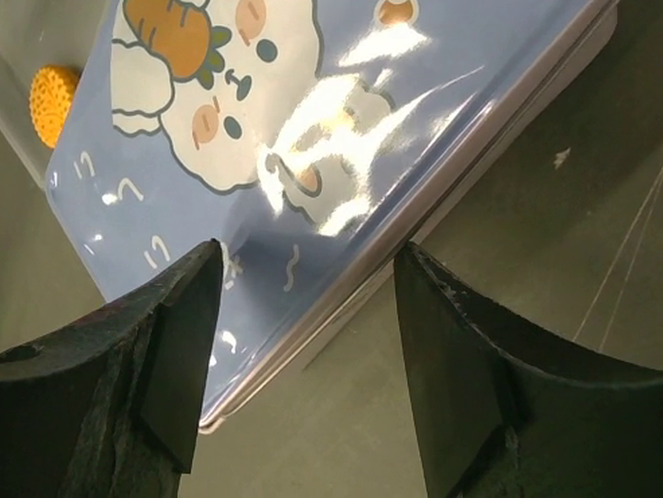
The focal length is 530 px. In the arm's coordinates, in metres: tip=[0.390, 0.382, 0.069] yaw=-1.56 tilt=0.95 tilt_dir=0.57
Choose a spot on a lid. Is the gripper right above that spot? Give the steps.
Lid: pixel (287, 77)
Spot straight below the gripper: (308, 251)
Gap right in the image ≈ 0.001 m
Gap up in the image ≈ 0.047 m
Image right, in the arm's axes = (cos(yaw), sin(yaw)) = (cos(-1.56), sin(-1.56)) = (0.011, -1.000)
Image up, in the arm's axes = (-sin(yaw), cos(yaw)) = (1.000, 0.011)
Move = gap right × image right + gap up × image up = 0.001 × (0.011, -1.000) + 0.047 × (1.000, 0.011) = (0.047, 0.000) m
Goal = tip + move = (0.390, 0.382) + (0.047, 0.000) = (0.437, 0.382) m
Length of the move = √(0.047² + 0.000²) = 0.047 m
Lined up (within 0.02 m)? 0.047 ≥ 0.02, so no
